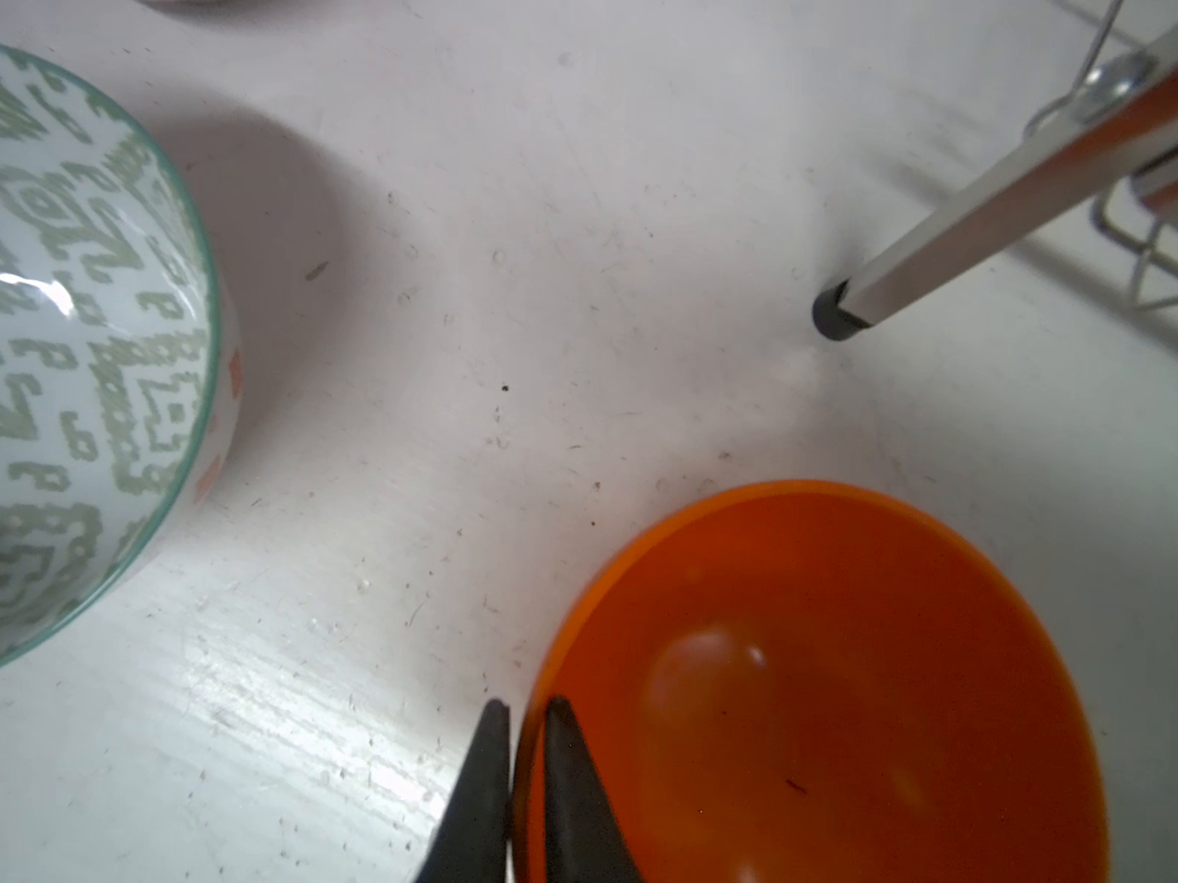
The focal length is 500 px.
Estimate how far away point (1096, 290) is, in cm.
16.9
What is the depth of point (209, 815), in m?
0.135
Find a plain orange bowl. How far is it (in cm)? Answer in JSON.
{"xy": [819, 694], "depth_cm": 12.4}
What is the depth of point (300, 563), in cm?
14.4
